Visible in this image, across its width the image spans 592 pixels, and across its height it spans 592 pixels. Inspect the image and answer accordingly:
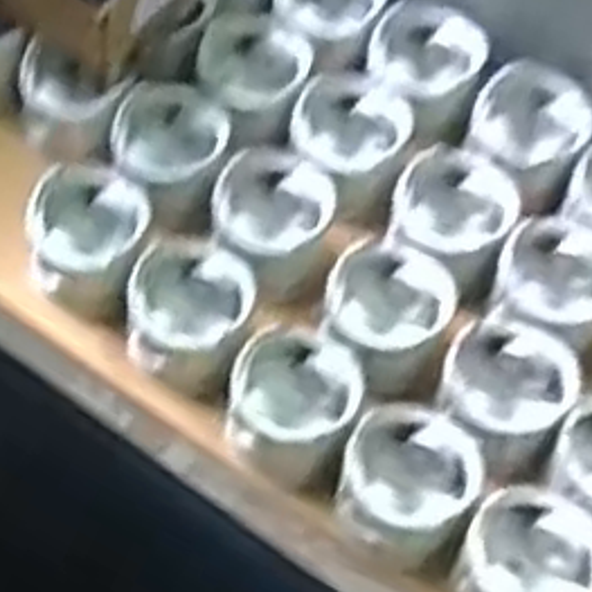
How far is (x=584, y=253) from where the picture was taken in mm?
1236

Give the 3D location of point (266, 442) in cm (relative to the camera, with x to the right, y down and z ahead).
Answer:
(-2.4, 11.9, 112.7)

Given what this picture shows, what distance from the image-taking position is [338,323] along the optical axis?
3.898 ft

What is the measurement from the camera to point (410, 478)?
111.6 centimetres

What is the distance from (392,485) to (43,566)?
39.2 cm

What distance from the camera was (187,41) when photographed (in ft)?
4.304

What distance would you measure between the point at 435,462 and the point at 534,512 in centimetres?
8.5

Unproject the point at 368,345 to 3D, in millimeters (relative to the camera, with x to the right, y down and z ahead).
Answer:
(59, 42, 1167)

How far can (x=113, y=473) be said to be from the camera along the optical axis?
130.6 cm

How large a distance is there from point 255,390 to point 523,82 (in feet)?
1.331

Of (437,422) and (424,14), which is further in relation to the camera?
(424,14)

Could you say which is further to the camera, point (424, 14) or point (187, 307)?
point (424, 14)

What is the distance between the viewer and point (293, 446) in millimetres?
1129

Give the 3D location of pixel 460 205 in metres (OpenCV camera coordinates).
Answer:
(0.145, -0.079, 1.257)

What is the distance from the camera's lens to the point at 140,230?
1196 mm

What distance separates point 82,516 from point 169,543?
0.302 feet

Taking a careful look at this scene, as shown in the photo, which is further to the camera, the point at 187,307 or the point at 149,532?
the point at 149,532

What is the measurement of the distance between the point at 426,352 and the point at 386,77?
0.934 feet

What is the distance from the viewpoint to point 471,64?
1319mm

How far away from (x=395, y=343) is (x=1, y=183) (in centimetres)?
41.5

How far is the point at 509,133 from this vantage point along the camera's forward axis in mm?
1299
